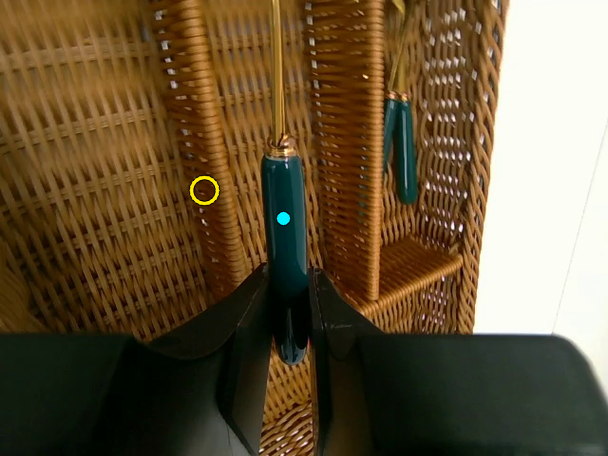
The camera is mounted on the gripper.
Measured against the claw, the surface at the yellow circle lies left.
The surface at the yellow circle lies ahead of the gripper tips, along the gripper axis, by 3.8 centimetres.
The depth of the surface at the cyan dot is 10.9 centimetres.
